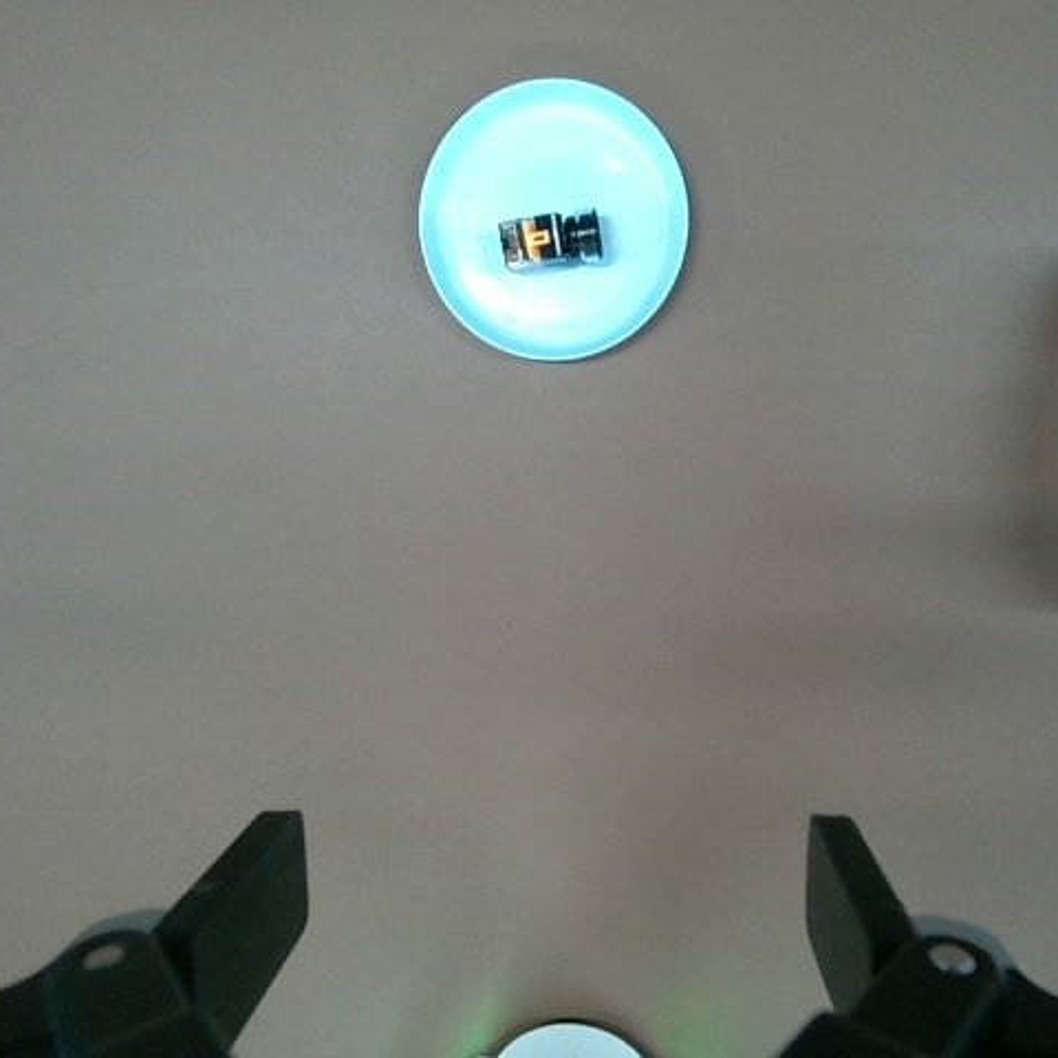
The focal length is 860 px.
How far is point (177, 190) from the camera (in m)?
0.608
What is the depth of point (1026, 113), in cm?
57.2
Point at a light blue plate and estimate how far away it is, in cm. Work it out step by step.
Position in the image: (552, 144)
Edges: (457, 122), (652, 317)
Size in the image = sqrt((652 - 457)**2 + (317 - 122)**2) = 276 px
Actual size ~ 18.6 cm
Depth = focal length * actual size / size in the image = 860 * 18.6 / 276 = 58.0 cm
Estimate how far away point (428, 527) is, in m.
0.641
